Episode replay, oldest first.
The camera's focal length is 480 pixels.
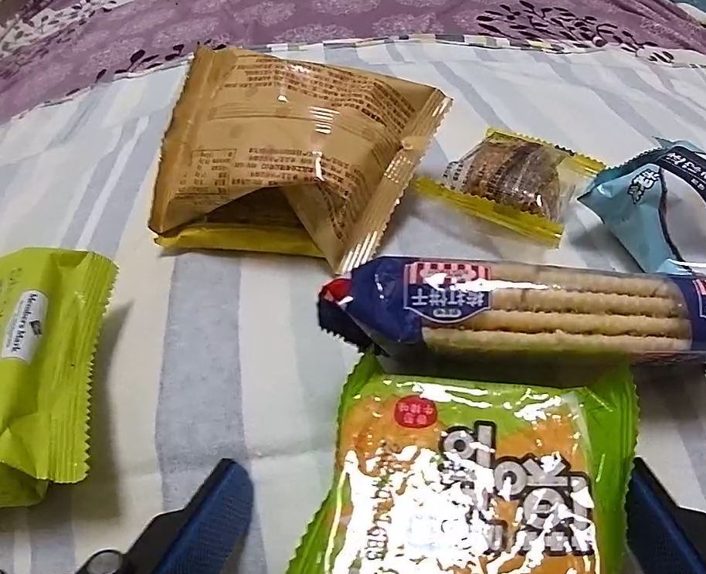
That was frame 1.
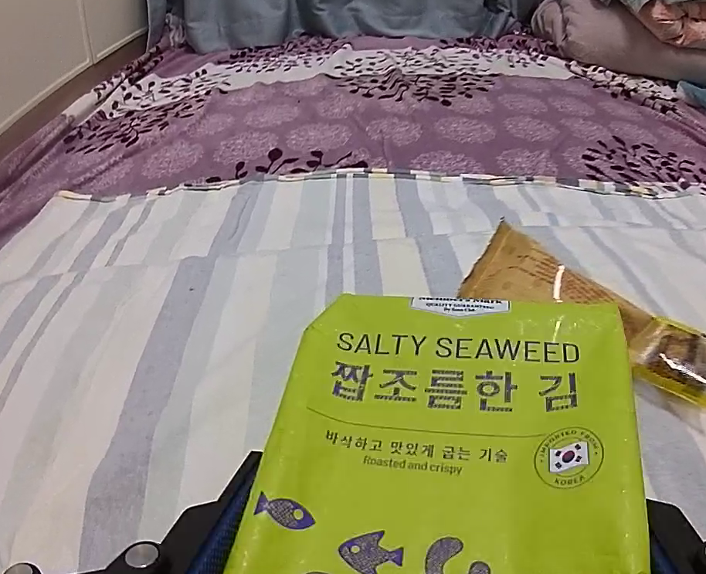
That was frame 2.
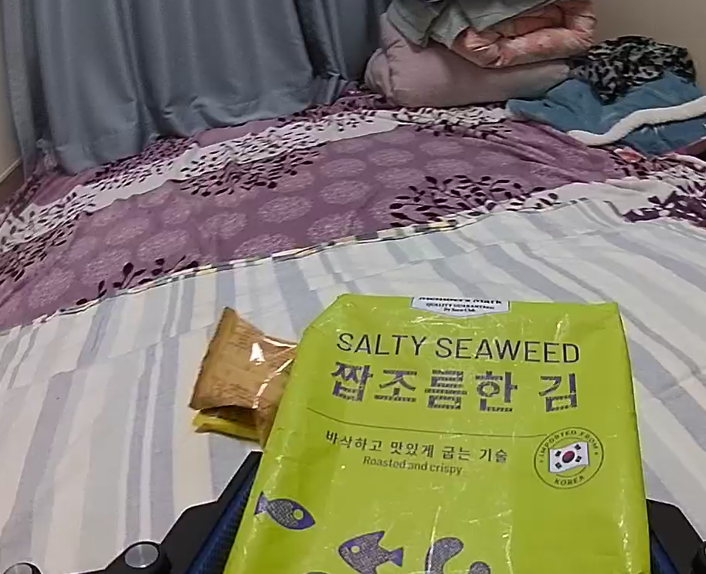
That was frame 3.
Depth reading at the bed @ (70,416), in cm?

37.9 cm.

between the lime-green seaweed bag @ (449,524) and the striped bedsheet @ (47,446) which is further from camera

The striped bedsheet.

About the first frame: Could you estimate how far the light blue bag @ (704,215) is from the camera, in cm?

13.2 cm.

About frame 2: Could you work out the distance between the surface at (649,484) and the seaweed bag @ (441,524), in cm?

16.8 cm.

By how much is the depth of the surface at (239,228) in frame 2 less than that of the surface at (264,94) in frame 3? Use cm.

89.8 cm.

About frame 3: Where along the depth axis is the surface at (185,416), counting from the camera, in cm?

35.6 cm.

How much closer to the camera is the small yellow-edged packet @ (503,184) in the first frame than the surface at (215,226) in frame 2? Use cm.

33.4 cm.

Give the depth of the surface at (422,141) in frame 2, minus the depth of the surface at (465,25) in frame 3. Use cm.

-45.9 cm.

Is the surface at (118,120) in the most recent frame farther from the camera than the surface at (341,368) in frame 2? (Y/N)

Y.

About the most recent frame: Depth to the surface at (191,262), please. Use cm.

72.2 cm.

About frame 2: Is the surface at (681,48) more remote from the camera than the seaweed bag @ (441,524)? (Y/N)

Y.

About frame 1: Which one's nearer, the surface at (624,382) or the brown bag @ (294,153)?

The surface at (624,382).

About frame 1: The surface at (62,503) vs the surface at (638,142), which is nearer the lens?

The surface at (62,503).

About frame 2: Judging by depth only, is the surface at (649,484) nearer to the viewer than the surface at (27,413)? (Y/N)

Y.

